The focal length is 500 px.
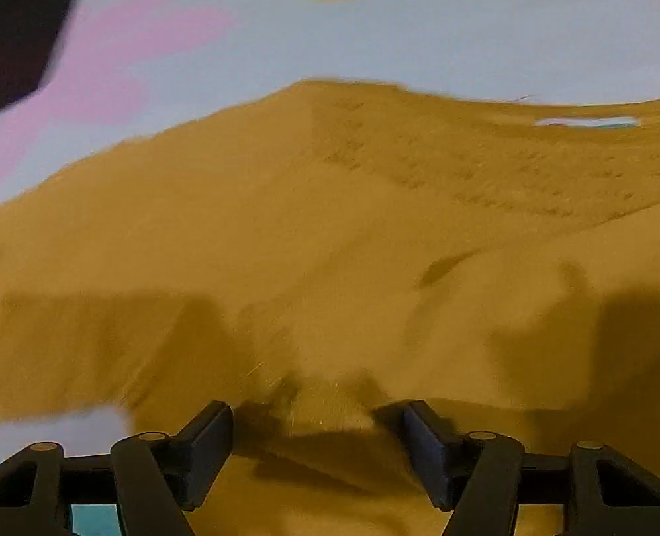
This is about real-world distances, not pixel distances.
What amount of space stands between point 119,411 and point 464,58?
243 mm

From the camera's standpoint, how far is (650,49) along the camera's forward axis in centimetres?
25.2

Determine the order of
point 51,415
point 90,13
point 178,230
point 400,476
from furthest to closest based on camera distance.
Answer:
point 90,13, point 178,230, point 51,415, point 400,476

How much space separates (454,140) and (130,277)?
0.494 feet

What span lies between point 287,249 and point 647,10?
32.7cm

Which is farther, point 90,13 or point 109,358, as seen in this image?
point 90,13

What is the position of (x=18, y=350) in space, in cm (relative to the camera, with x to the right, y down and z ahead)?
(-13.3, 3.3, 18.1)

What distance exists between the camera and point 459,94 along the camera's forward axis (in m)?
0.24

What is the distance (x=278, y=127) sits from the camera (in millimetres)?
228

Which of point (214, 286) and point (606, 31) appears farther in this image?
point (606, 31)

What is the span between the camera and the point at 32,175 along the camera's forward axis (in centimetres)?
24.6

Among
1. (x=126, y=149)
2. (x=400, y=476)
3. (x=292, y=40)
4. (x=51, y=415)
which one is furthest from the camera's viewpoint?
(x=292, y=40)

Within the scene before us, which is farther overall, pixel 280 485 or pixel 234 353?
pixel 234 353

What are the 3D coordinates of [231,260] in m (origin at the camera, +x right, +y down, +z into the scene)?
(-0.038, -0.003, 0.190)

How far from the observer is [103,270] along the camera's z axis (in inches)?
7.64

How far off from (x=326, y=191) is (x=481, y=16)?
0.17 metres

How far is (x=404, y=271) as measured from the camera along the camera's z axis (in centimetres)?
18.1

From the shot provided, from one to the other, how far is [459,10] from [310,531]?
29.8 cm

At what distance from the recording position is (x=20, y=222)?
218 millimetres

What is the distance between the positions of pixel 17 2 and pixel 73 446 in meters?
0.46

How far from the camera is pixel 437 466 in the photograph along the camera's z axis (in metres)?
0.11

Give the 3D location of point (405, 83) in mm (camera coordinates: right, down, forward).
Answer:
(39, -97, 246)

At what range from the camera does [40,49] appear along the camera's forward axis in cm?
31.4
